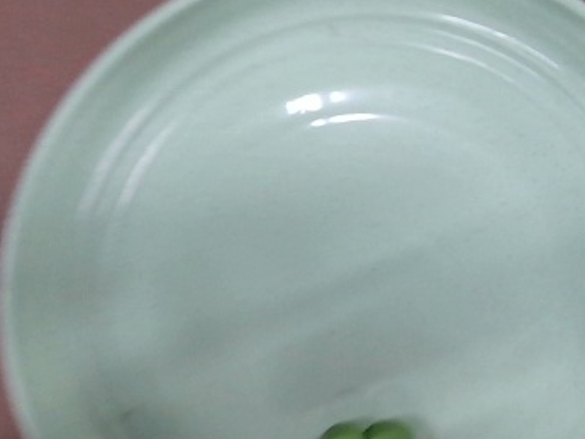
Give the depth of the surface at (358, 404) relative to the camera. Measure in millimetres. 201 millimetres.
Straight-line distance, the surface at (39, 324) to the surface at (358, 404), in millimetres? 96 millimetres.
Estimate the distance that separates the surface at (287, 424) and the surface at (341, 19). Measure in millimetres. 121 millimetres.
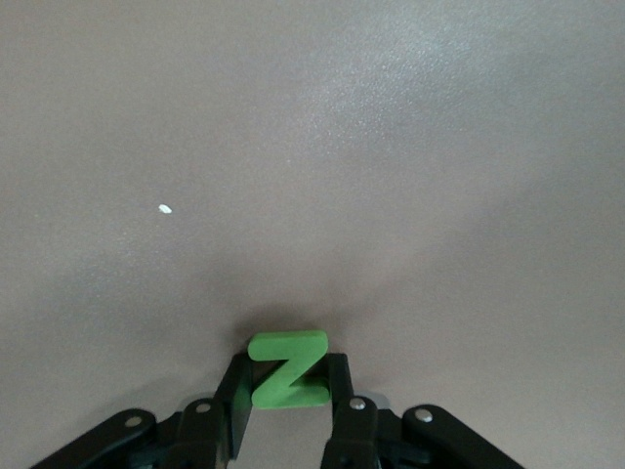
Give the depth of the surface at (312, 187) relative to the camera. Measure in millimetres. 151 millimetres.
Straight-line distance, the surface at (400, 234) to the surface at (581, 144), in millimetres? 82 millimetres.
Estimate the distance that separates the surface at (127, 266) and the surface at (352, 422). Measure in millimetres. 106 millimetres.
